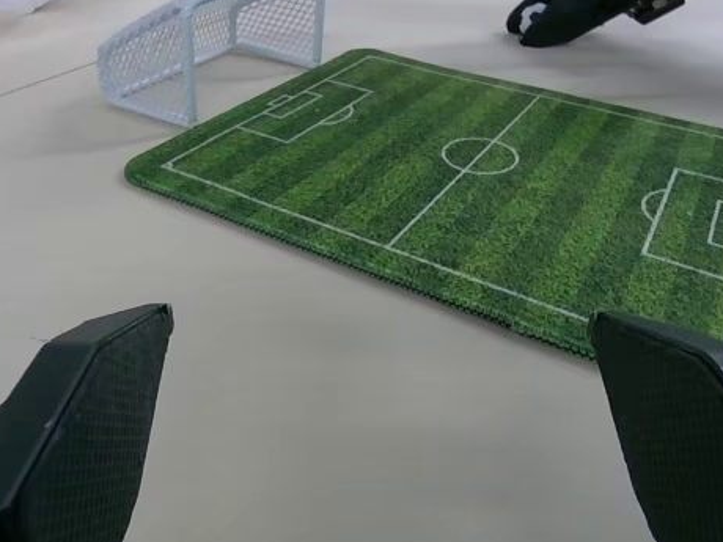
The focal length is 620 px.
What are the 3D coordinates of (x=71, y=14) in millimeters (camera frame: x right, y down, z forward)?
(-196, -174, 414)

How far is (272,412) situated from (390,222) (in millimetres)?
93

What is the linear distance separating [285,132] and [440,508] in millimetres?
190

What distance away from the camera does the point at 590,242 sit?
215mm

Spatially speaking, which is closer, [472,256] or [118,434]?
[118,434]

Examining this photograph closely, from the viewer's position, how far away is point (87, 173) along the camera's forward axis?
0.241 meters

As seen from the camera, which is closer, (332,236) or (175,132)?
(332,236)

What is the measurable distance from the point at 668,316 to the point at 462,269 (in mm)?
62

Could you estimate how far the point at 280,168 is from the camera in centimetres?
24.7

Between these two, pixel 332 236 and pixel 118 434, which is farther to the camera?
pixel 332 236

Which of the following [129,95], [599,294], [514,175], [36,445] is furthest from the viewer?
[129,95]

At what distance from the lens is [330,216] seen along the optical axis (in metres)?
0.221

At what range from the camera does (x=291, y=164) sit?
0.824ft

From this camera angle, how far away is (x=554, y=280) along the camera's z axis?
0.196 metres

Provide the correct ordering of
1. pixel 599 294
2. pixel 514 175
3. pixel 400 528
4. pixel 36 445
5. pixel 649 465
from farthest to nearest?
pixel 514 175 → pixel 599 294 → pixel 400 528 → pixel 649 465 → pixel 36 445

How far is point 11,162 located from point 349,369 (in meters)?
0.175

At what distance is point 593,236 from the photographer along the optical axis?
217mm

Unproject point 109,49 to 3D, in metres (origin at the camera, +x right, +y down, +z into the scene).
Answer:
(-0.113, -0.099, 0.275)

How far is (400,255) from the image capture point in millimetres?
203

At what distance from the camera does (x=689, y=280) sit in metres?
0.200

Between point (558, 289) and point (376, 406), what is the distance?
7.5 centimetres

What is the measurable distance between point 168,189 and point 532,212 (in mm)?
134

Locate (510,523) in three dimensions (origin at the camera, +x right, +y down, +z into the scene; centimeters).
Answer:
(3.0, 5.1, 12.4)
